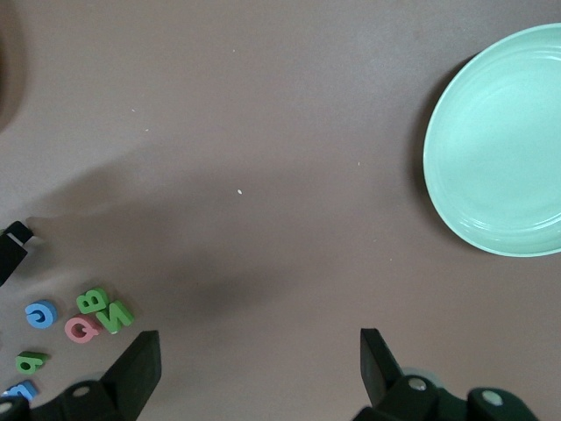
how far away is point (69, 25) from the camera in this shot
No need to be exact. Close to 12 in.
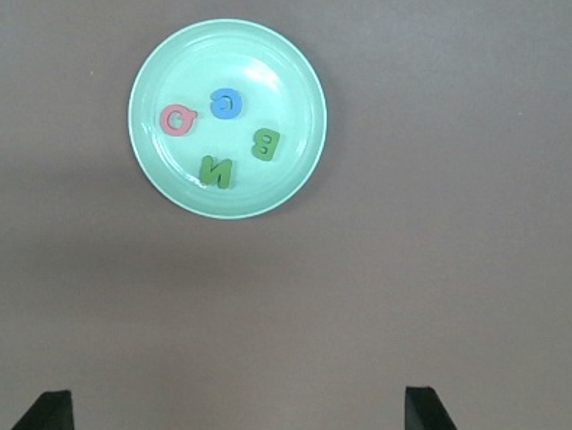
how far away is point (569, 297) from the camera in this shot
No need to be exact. Close to 24 in.
